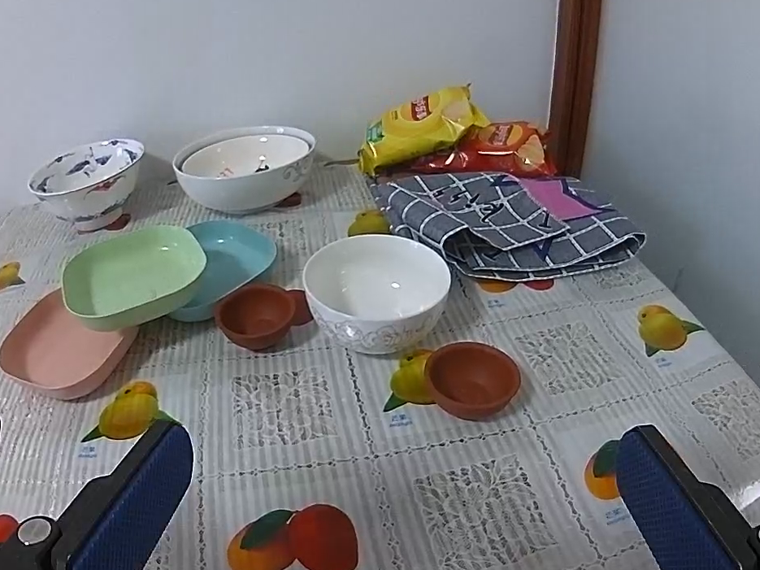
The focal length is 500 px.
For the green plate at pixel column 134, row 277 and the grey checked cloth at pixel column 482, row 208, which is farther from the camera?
the grey checked cloth
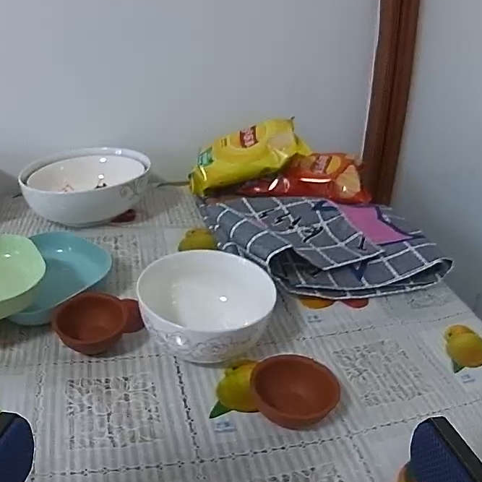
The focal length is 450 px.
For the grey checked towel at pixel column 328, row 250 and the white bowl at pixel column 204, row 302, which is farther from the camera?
the grey checked towel
